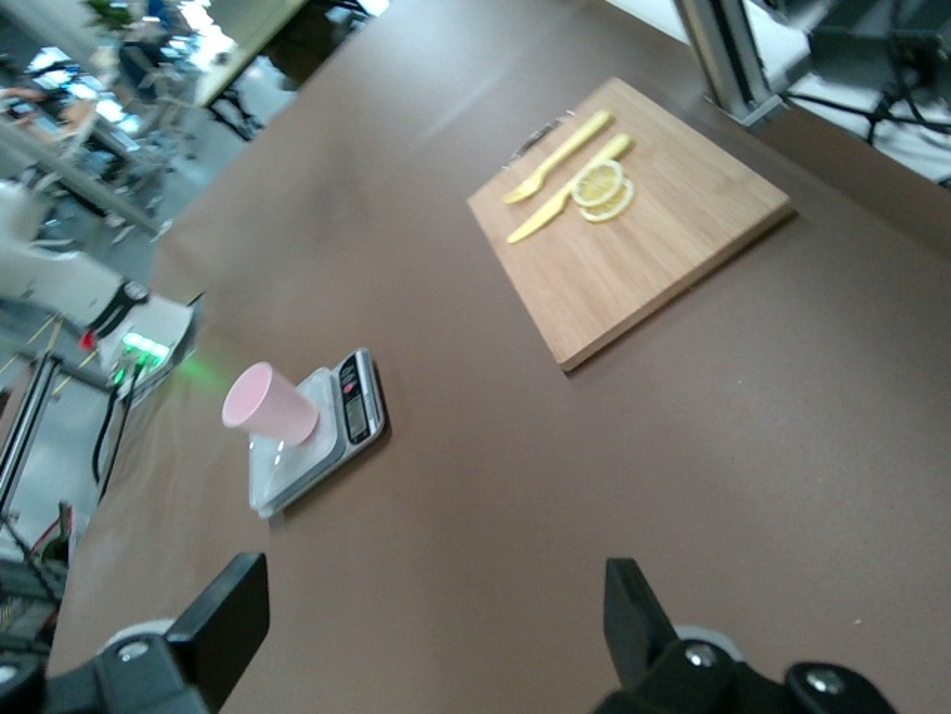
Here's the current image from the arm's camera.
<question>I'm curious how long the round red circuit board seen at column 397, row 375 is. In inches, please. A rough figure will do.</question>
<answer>no round red circuit board in this image</answer>
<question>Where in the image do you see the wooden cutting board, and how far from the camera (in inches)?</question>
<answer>column 669, row 253, 20 inches</answer>
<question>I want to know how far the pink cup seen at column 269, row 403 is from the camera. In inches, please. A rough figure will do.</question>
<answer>24</answer>
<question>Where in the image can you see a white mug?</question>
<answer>white mug not found</answer>
